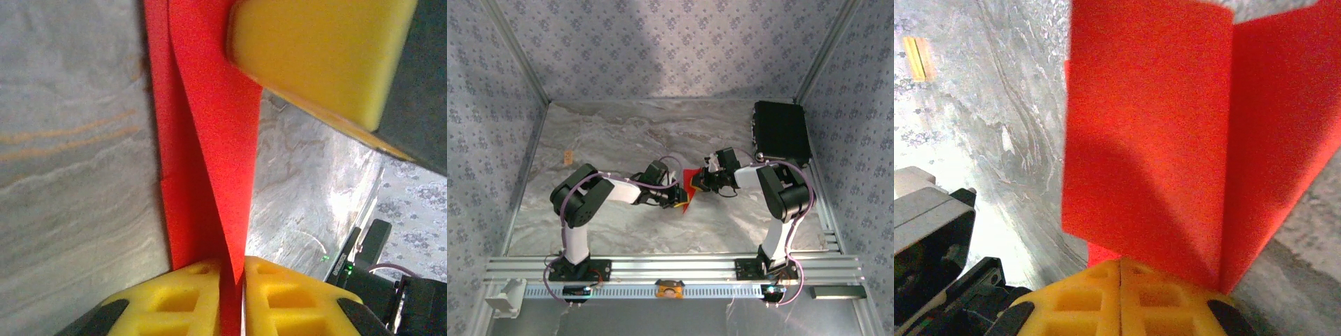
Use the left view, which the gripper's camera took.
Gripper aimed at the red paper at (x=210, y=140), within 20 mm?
no

